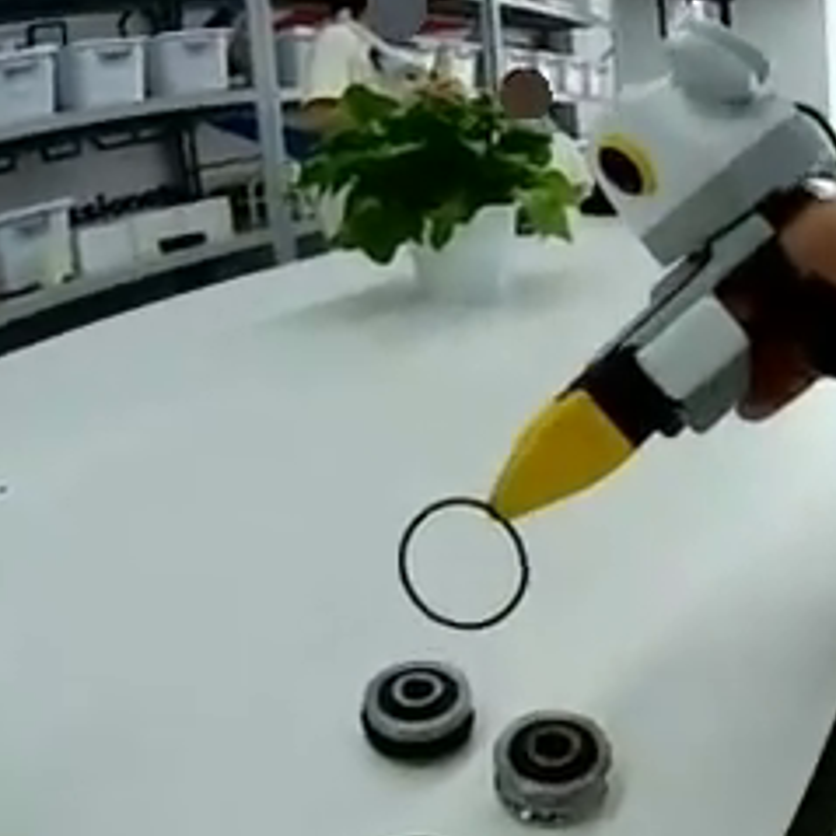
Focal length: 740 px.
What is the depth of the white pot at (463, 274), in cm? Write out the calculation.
Physical span ≈ 12.4 cm
Opposite edges: (414, 253), (508, 253)
Span in pixels = 508 − 414 = 94 px
Distance from the camera = focal length × physical span / span in pixels = 740 × 12.4 / 94 = 97.6 cm
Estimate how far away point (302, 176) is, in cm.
87.3
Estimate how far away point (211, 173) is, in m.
2.636
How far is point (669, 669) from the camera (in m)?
0.311
